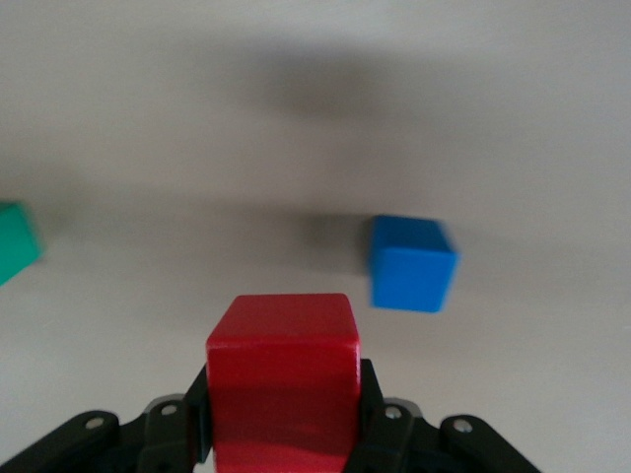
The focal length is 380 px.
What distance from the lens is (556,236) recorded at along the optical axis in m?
0.284

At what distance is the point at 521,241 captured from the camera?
28.8 centimetres

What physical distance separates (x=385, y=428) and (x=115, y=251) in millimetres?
278

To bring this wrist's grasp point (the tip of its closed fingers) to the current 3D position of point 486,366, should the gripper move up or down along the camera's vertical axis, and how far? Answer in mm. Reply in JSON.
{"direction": "down", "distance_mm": 58}

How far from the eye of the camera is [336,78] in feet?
0.786

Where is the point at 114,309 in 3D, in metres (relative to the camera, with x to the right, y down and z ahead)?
(-0.182, 0.065, 0.340)

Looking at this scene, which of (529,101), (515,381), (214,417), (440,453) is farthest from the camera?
(515,381)

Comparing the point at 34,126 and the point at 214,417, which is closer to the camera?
the point at 214,417

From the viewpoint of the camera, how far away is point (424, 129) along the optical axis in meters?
0.252

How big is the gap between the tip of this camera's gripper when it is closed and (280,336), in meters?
0.051

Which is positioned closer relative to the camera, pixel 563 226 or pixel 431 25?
pixel 431 25

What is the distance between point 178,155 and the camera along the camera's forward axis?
0.269 m

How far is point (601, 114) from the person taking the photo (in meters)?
0.242

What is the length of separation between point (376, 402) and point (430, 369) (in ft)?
0.848

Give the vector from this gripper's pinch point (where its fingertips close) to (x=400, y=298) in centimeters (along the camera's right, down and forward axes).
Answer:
(6.7, -1.9, 9.6)

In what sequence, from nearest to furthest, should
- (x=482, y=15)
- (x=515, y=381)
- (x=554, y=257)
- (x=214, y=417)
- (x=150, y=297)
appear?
(x=214, y=417), (x=482, y=15), (x=554, y=257), (x=150, y=297), (x=515, y=381)

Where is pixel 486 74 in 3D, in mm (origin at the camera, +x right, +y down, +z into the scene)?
(104, -101, 234)

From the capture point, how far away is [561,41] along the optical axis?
22.3 cm

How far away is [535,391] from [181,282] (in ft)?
1.129

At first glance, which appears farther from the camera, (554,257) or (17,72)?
(554,257)

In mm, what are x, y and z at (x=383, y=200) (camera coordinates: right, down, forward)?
(47, -27, 277)

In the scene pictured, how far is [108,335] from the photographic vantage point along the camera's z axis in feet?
1.166

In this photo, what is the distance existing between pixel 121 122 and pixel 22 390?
33.0 cm

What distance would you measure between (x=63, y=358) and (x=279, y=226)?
269mm

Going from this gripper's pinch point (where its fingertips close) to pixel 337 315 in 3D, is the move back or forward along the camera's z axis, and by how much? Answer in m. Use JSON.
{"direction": "back", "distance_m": 0.022}

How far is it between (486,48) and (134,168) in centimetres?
24.7

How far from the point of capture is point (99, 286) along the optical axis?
0.328m
